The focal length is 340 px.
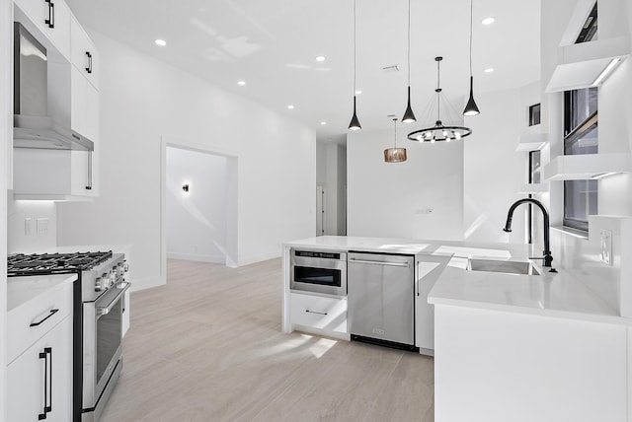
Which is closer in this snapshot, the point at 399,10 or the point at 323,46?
the point at 399,10

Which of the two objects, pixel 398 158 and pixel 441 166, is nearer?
pixel 398 158

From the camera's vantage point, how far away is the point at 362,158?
32.1 feet

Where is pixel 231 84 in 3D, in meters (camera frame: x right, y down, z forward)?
(-1.51, -2.27, 6.06)

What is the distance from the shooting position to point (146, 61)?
4848 mm

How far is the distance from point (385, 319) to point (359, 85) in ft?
15.3

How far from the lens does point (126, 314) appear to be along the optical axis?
2666 millimetres

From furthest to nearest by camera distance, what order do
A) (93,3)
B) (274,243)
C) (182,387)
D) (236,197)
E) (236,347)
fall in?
(274,243), (236,197), (93,3), (236,347), (182,387)

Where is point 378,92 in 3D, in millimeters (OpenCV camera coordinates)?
(1199, -2276, 6496)

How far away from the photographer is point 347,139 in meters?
10.1

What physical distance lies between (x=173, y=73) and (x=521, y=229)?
6.41m

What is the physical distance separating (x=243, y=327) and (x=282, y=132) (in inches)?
220

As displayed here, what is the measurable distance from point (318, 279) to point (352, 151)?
7390mm

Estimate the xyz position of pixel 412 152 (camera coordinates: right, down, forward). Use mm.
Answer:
(2596, -1584, 9156)

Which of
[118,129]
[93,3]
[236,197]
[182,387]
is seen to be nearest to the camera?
[182,387]

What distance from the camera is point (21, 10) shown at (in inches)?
65.4

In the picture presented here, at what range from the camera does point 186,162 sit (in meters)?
7.62

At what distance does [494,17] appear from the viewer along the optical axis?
3930mm

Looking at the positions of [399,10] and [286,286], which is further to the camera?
[399,10]

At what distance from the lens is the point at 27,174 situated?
2211 mm

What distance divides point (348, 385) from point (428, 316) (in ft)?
2.63

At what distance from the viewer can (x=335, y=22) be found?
4027 millimetres

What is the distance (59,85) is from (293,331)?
259 centimetres
